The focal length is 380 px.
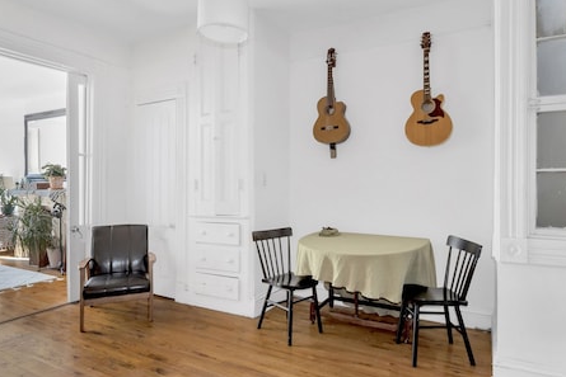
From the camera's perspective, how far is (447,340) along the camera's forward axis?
3.07m

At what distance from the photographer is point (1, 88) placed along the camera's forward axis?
6.31m

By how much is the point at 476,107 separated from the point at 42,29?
13.6ft

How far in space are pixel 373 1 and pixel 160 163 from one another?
2.78 m

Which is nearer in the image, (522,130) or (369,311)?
(522,130)

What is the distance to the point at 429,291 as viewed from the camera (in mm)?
2869

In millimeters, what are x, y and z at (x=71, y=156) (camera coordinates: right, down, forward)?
(-2214, -334, 4110)

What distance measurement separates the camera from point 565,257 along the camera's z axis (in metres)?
2.23

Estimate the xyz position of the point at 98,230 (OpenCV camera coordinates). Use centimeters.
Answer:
(-182, 42, 386)

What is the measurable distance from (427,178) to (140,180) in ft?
10.4

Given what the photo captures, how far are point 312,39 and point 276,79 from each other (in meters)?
0.60

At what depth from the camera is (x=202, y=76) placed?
400cm

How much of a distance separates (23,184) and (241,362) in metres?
5.94

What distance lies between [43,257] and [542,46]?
6.67 meters

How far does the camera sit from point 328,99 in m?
3.88

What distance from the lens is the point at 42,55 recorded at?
378 cm

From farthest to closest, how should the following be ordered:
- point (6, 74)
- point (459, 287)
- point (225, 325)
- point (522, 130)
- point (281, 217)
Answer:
1. point (6, 74)
2. point (281, 217)
3. point (225, 325)
4. point (459, 287)
5. point (522, 130)

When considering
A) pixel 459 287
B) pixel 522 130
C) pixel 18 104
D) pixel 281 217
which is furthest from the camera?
pixel 18 104

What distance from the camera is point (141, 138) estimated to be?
452 centimetres

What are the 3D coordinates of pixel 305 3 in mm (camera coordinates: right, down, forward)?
(219, -1724, 3528)

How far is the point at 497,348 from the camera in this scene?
2406mm

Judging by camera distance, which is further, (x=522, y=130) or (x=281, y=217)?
(x=281, y=217)
